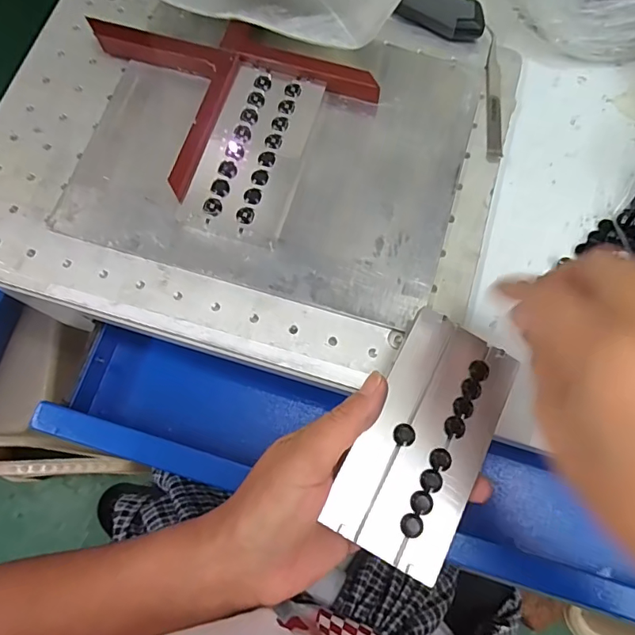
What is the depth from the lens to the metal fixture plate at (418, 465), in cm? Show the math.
Opposite edges: (480, 338), (372, 554)
True span across the line of sight ≈ 12.2 cm
Span in the image = √((480 − 372)² + (554 − 338)²) = 241 px
Focal length ≈ 480 px
Distance from the camera = focal length × true span ÷ span in the image = 480 × 12.2 ÷ 241 = 24.3 cm
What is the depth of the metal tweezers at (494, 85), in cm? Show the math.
Opposite edges: (492, 30), (494, 162)
True span across the line of sight ≈ 9.4 cm
Span in the image = √((494 − 492)² + (162 − 30)²) = 132 px
Distance from the camera = focal length × true span ÷ span in the image = 480 × 9.4 ÷ 132 = 34.2 cm
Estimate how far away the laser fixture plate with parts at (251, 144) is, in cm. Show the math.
Opposite edges: (279, 74), (225, 236)
True span across the line of sight ≈ 11.3 cm
Span in the image = √((279 − 225)² + (236 − 74)²) = 171 px
Distance from the camera = focal length × true span ÷ span in the image = 480 × 11.3 ÷ 171 = 31.7 cm
